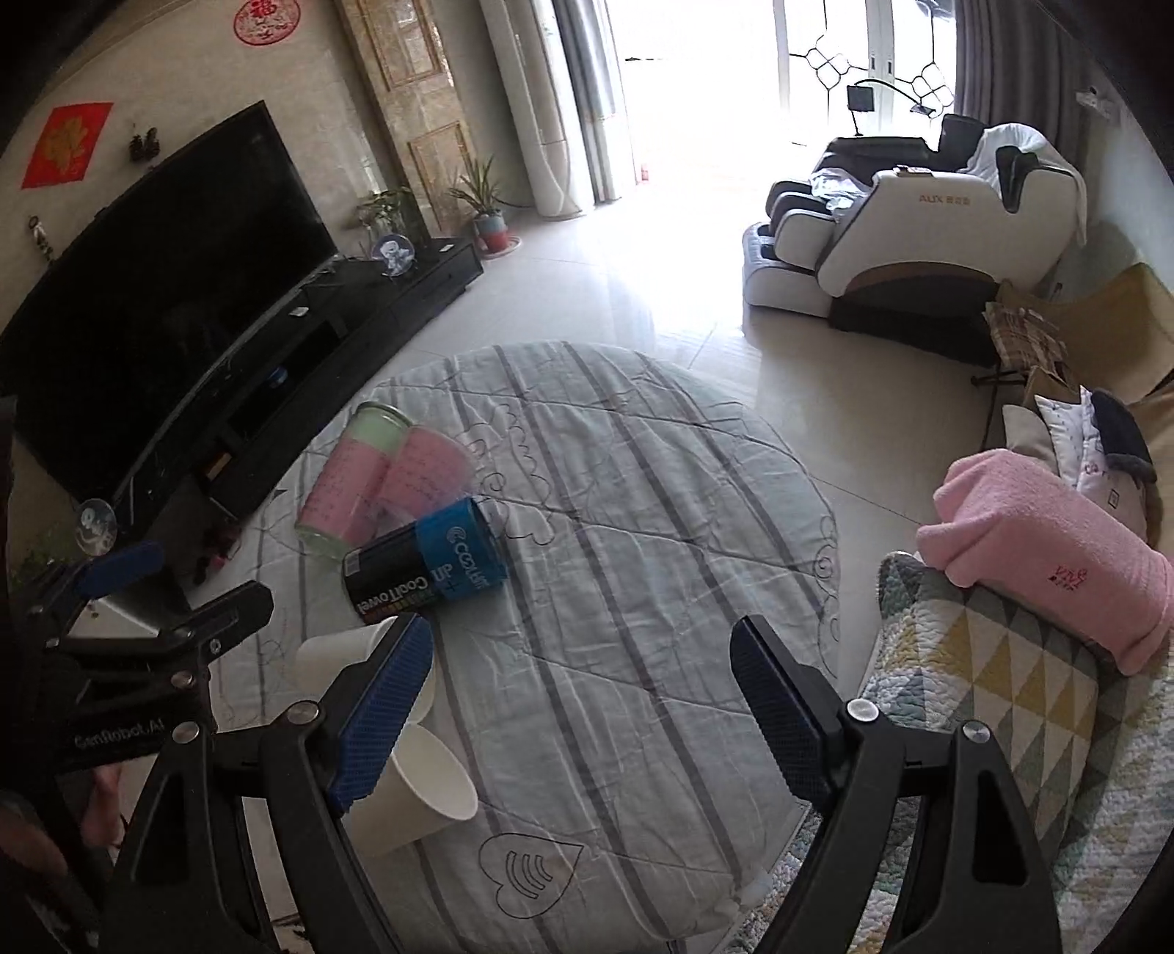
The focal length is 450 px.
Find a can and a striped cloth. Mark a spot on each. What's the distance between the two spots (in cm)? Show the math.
Can: at (446, 555), depth ≈ 29.0 cm
Striped cloth: at (650, 514), depth ≈ 34.0 cm
Gap in the image plane ≈ 14.4 cm
Depth gap = 34.0 - 29.0 = 5.0 cm
Straight-line distance = √(gap in the image plane² + depth gap²) = √(14.4² + 5.0²) = 15.2 cm
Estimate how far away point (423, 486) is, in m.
0.337
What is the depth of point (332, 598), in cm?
34.9
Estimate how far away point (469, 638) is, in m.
0.313
